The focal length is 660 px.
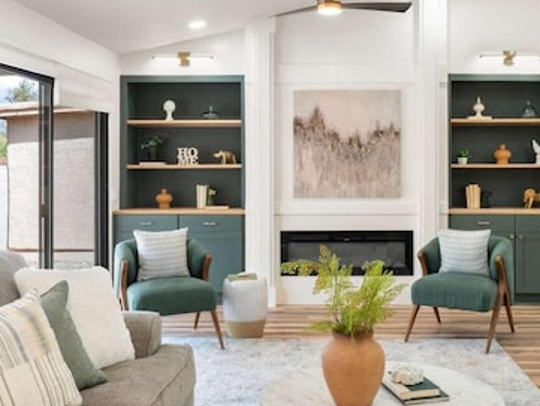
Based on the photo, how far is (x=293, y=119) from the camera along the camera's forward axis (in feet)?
21.3

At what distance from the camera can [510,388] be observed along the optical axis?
12.6 feet

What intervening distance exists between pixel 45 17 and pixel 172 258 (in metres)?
1.97

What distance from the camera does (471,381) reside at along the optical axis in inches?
106

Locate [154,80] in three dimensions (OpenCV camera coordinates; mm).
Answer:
(-1145, -1231, 6723)

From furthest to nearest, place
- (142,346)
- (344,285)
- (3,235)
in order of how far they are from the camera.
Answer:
(3,235) > (142,346) > (344,285)

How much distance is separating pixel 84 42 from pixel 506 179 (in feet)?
14.1

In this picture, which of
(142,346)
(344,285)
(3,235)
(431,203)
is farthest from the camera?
(431,203)

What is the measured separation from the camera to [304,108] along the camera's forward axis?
255 inches

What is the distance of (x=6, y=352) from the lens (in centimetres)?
211

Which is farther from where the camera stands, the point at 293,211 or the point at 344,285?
the point at 293,211

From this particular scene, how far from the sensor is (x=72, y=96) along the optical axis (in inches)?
216

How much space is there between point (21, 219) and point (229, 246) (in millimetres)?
2151

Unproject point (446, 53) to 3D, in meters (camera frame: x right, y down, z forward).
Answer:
(1.70, -1.44, 6.23)

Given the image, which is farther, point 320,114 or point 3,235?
point 320,114

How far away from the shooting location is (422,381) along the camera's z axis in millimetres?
2581

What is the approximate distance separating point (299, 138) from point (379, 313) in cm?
419

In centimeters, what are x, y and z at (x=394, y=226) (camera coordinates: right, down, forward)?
(121, 23, 638)

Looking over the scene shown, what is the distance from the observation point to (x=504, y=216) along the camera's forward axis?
6177 mm

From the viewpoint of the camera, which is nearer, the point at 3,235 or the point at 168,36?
the point at 3,235

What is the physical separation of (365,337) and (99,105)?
4.37 meters

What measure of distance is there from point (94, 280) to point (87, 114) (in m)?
3.58

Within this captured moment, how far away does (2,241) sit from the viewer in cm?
458
